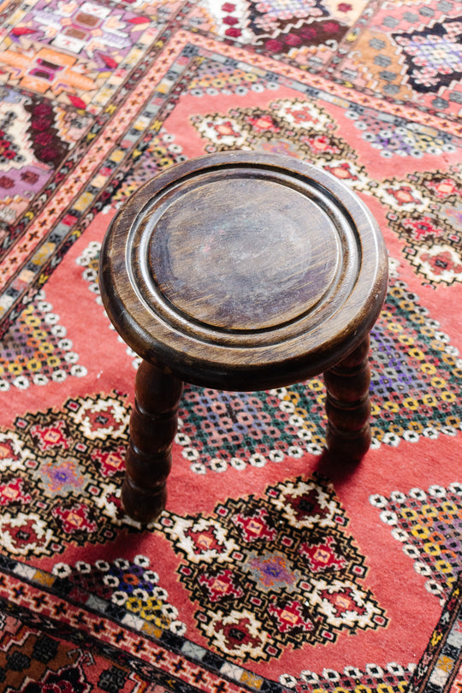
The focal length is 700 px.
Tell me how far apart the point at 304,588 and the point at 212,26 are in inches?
62.7

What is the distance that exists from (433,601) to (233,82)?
1382mm

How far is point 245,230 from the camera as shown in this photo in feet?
3.02

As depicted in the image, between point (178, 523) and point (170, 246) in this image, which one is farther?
point (178, 523)

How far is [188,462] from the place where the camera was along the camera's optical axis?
1254mm

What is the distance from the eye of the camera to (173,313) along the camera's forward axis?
855 millimetres

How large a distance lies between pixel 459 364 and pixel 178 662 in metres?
0.77

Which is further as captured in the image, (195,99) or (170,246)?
(195,99)

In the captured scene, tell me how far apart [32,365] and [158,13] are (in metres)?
1.23

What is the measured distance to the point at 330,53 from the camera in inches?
77.2

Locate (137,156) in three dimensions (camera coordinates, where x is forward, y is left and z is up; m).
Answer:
(1.68, 0.23, 0.46)

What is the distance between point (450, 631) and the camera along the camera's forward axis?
1.09 m

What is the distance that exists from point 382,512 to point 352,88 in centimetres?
118

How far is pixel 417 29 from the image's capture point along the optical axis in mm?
2045

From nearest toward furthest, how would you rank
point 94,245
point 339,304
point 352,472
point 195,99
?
point 339,304 < point 352,472 < point 94,245 < point 195,99

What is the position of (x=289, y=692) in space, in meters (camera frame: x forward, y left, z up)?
(1.04, -0.09, -0.51)

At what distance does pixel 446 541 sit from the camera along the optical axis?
119 cm

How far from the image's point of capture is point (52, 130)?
174cm

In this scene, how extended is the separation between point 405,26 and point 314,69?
359 millimetres

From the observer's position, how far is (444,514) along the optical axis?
47.8 inches

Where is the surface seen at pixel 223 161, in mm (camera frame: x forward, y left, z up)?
(1018, 11, 269)

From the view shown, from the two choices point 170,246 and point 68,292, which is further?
point 68,292

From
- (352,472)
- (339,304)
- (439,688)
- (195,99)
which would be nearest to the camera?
(339,304)
